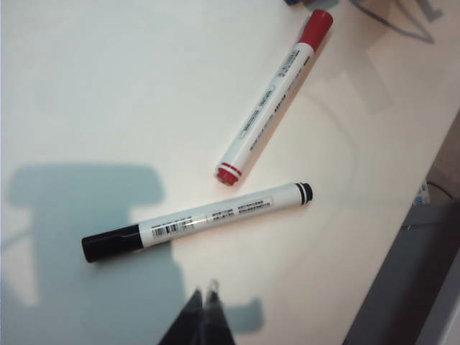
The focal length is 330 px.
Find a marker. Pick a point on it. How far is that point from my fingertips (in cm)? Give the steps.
Where the fingertips would meet: pixel (204, 304), depth ~ 9.5 cm
Marker: pixel (231, 168), depth ~ 20.5 cm
Forward = object depth - fingertip depth = 20.5 - 9.5 = 11.0 cm
Right of the fingertips ~ 0.6 cm
Down from the fingertips ~ -4.1 cm
Total distance = sqrt(forward**2 + right**2 + down**2) = sqrt(11.0**2 + 0.6**2 + (-4.1)**2) = 11.8 cm
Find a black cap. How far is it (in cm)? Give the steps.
Location: (101, 246)
Edges: (108, 231), (114, 254)
Apparent span = sqrt((114 - 108)**2 + (254 - 231)**2) = 24 px
Physical span ~ 1.3 cm
Distance from the camera = focal length * physical span / apparent span = 330 * 1.3 / 24 = 17.9 cm
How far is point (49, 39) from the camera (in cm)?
20.5
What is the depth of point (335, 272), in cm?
22.7
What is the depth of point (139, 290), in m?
0.198
